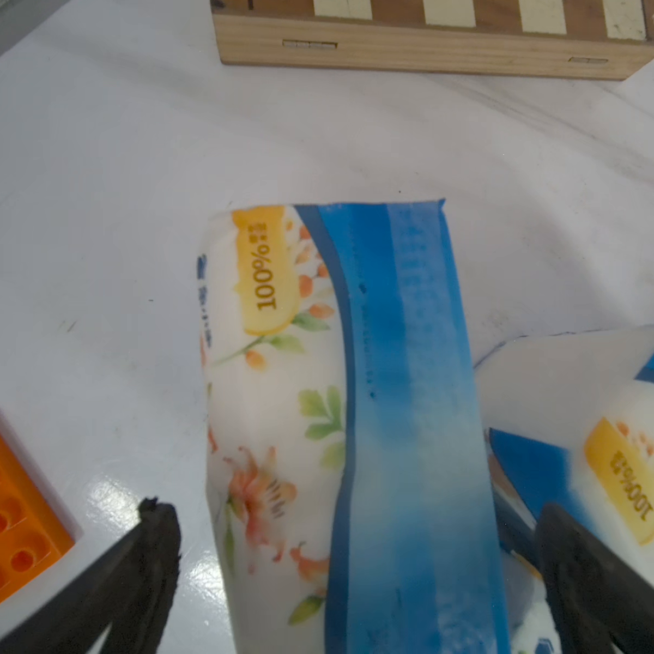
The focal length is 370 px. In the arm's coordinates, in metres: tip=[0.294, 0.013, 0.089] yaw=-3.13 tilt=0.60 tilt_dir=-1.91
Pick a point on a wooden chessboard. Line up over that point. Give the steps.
Wooden chessboard: pixel (595, 39)
Spot straight below the gripper: (360, 526)
Error right in the image ≈ 0.136 m
Error up in the image ≈ 0.192 m
Image right, in the arm's axes = (cos(yaw), sin(yaw)) = (cos(-3.13), sin(-3.13)) = (-1.000, -0.012)
Image up, in the arm's axes = (-sin(yaw), cos(yaw)) = (0.012, -1.000)
Move = error right × image right + error up × image up = 0.136 × (-1.000, -0.012) + 0.192 × (0.012, -1.000) = (-0.134, -0.194) m
New position = tip + move = (0.294, 0.013) + (-0.134, -0.194) = (0.160, -0.181) m
Distance to move = √((-0.134)² + (-0.194)²) = 0.236 m
Lined up already (within 0.02 m)? 0.236 ≥ 0.02, so no
